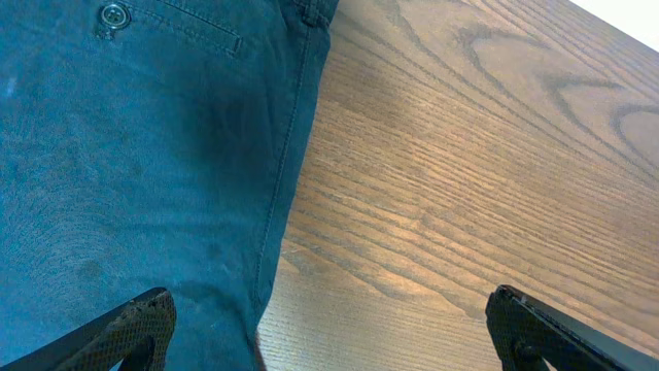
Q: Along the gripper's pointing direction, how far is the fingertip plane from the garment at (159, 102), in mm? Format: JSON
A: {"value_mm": 124}
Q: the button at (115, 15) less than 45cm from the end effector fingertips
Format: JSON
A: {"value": true}
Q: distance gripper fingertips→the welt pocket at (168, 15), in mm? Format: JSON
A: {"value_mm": 196}
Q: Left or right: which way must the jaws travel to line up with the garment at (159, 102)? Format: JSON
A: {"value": "left"}
